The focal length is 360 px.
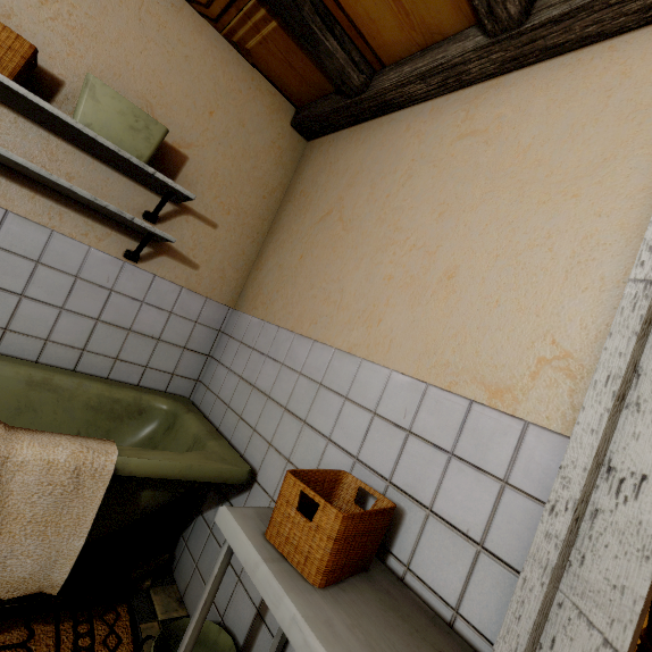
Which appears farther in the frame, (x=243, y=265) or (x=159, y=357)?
(x=243, y=265)

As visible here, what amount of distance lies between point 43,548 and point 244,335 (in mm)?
1381

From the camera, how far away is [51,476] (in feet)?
3.93

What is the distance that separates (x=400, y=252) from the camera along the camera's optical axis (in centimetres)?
161

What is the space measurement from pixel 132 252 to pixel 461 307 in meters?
1.85

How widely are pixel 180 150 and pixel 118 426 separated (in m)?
1.66

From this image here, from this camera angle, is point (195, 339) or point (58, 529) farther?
point (195, 339)

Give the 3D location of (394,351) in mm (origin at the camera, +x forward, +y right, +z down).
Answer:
(1432, 275, 103)

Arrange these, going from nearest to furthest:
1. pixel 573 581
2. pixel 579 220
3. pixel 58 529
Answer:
pixel 573 581 < pixel 579 220 < pixel 58 529

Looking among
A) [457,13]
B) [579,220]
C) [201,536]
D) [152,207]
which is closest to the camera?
[579,220]

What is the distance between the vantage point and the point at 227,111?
91.7 inches

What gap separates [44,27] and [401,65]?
1694 mm

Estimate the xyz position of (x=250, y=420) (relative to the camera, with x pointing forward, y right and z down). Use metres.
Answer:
(1.97, -0.40, 0.51)

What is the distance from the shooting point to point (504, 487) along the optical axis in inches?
38.8

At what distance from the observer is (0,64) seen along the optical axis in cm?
152

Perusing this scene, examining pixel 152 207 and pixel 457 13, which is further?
pixel 152 207

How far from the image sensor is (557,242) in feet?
3.69

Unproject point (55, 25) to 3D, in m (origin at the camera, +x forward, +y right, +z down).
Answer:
(1.80, -1.28, -1.42)

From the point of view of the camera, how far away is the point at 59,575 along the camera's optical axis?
1235 millimetres

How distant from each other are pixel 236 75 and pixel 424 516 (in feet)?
8.58

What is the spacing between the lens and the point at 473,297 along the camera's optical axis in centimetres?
127

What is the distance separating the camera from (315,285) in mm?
1983

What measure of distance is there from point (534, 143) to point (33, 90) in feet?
7.35
